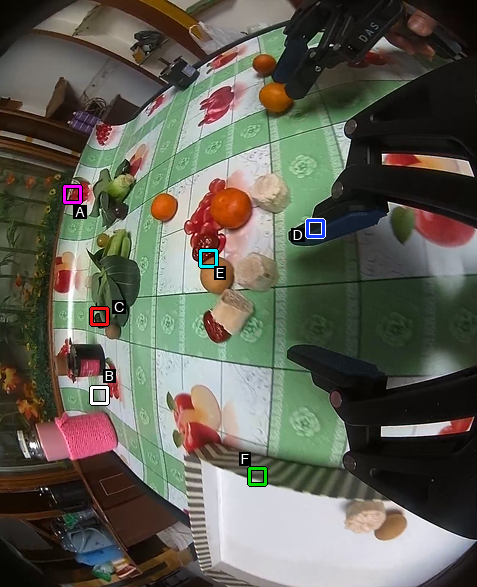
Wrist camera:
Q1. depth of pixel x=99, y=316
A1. ~312 mm.

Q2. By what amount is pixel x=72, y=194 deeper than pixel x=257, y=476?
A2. ~261 mm.

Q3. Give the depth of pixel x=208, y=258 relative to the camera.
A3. ~189 mm.

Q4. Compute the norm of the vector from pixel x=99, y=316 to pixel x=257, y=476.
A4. ~320 mm.

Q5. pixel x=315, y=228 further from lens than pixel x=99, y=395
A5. No.

